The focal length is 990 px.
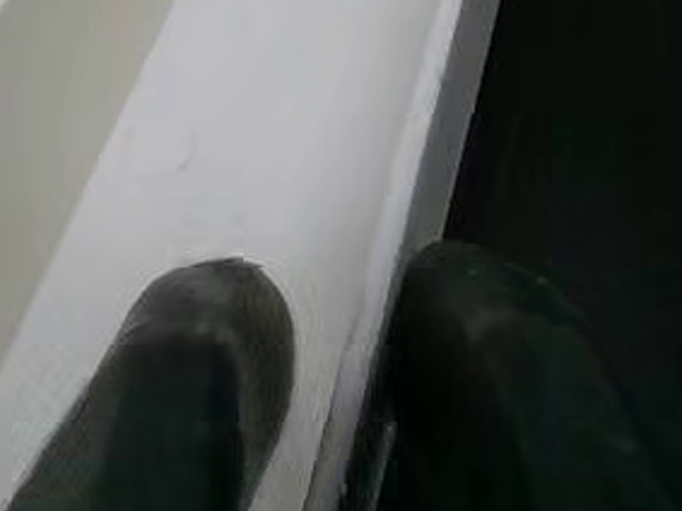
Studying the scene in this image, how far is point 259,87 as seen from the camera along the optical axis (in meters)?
0.16

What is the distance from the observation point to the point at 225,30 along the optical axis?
0.17 m

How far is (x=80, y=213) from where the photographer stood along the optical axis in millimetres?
151

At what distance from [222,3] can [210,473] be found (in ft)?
0.40

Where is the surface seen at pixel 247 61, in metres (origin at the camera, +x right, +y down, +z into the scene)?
(-0.016, -0.033, 0.165)

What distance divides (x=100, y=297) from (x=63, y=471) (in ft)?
0.26

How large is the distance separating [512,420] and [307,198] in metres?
0.08

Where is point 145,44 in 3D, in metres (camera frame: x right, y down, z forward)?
(-0.034, -0.037, 0.168)

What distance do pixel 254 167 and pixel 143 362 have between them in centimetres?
8.5

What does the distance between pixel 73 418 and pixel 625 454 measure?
0.04 m

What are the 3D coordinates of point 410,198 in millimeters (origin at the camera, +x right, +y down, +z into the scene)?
(7, -6, 104)

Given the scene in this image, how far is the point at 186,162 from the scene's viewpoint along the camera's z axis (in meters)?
0.15

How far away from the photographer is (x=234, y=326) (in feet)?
0.26

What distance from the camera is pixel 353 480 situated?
87mm

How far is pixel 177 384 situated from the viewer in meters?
0.07

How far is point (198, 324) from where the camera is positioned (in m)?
0.08

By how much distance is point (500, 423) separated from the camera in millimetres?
71
